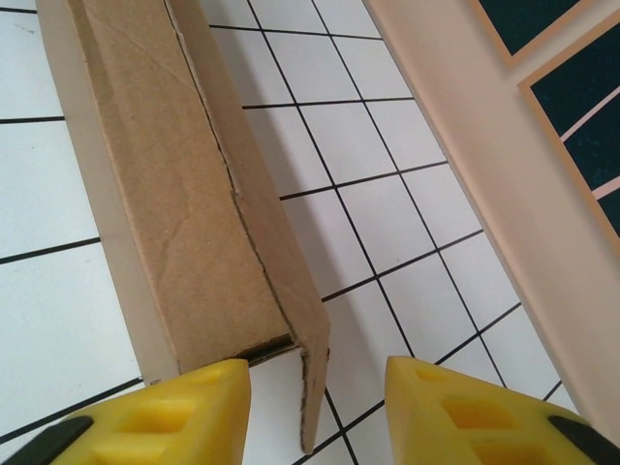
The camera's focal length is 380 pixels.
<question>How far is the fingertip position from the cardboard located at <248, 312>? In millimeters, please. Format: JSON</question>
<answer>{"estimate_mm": 54}</answer>
